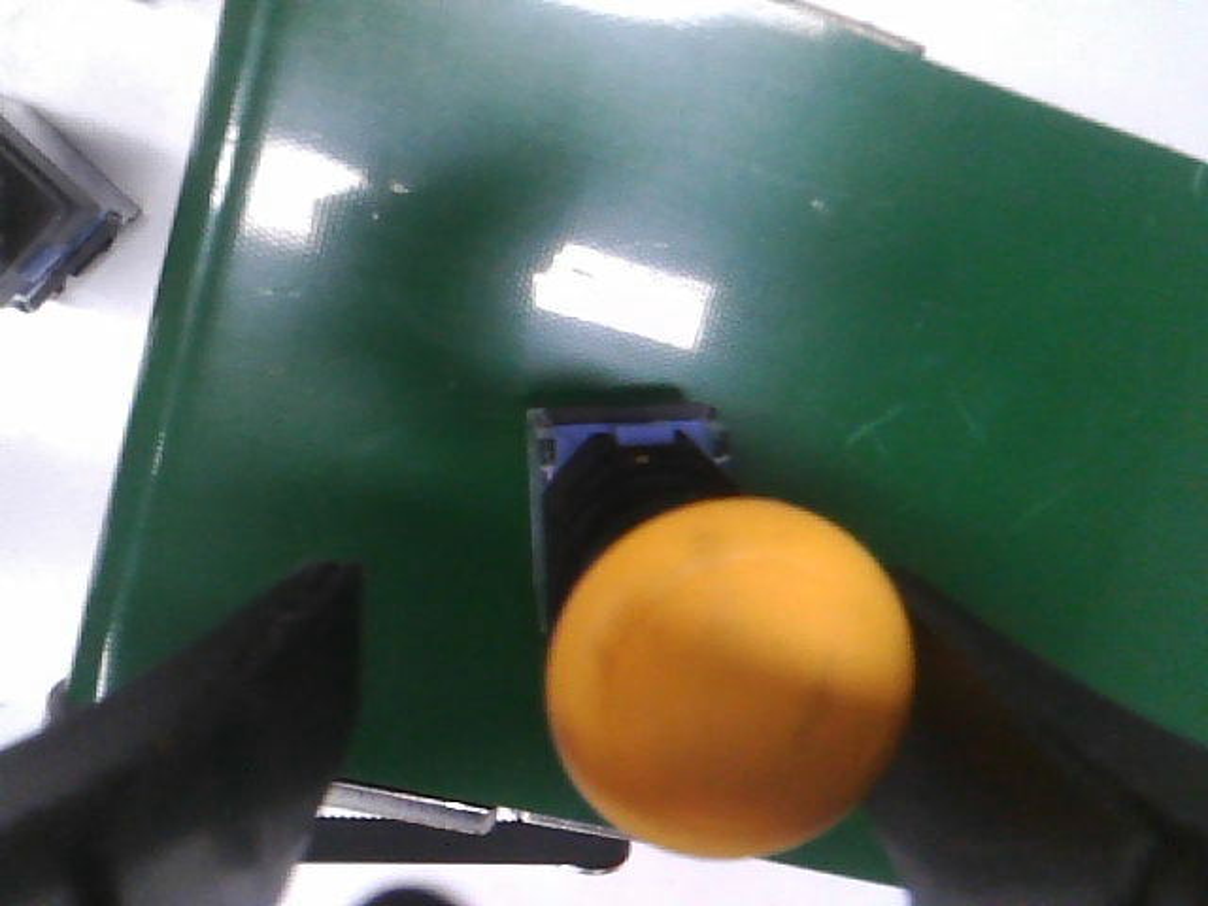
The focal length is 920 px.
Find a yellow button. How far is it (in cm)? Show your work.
Location: (731, 665)
Opposite edges: (548, 677), (912, 677)
Size in the image = 912 - 548 = 364 px
Real size ≈ 3.8 cm
Depth = focal length · real size / size in the image = 920 · 3.8 / 364 = 9.6 cm
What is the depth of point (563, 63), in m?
0.153
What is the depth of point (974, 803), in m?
0.089
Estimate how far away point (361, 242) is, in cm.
15.4
